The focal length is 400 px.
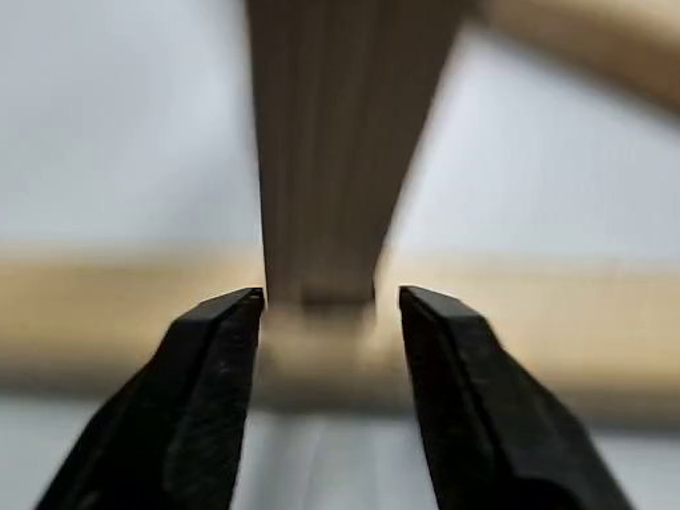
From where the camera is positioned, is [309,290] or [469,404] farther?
[309,290]

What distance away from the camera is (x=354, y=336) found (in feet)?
0.334

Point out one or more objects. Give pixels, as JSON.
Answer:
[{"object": "crossbar", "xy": [346, 124]}]

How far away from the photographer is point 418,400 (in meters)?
0.080

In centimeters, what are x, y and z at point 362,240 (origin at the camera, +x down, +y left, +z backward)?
(-0.3, -0.4, -7.6)

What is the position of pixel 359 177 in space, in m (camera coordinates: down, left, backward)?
(-0.012, -0.003, -0.062)

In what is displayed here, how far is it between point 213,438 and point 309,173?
4.6 centimetres

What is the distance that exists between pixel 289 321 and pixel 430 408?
0.043 metres

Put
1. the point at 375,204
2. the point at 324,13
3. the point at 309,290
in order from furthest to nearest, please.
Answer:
1. the point at 309,290
2. the point at 375,204
3. the point at 324,13

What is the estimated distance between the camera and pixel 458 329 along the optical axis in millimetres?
70

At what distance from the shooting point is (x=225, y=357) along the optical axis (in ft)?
0.232

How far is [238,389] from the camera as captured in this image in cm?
7.7

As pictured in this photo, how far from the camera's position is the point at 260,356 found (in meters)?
0.101

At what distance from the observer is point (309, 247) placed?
3.10 inches

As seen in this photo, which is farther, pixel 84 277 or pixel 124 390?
pixel 84 277

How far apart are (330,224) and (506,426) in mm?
41

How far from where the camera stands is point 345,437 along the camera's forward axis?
11.1 cm
